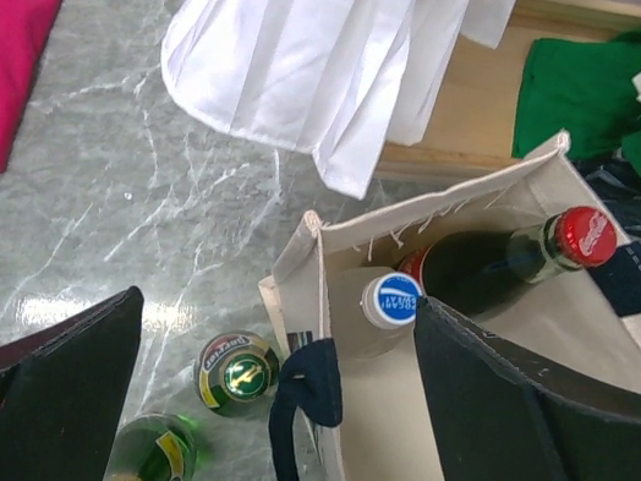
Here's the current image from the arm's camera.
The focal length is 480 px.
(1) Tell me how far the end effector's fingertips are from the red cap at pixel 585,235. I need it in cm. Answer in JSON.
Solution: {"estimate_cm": 14.7}
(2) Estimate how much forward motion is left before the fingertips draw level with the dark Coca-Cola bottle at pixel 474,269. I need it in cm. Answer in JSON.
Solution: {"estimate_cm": 8.4}
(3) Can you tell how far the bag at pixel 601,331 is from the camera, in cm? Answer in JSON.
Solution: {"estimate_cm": 27.7}
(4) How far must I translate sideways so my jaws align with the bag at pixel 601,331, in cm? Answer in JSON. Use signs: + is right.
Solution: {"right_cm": 18.3}
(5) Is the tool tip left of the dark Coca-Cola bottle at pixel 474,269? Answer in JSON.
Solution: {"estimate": true}
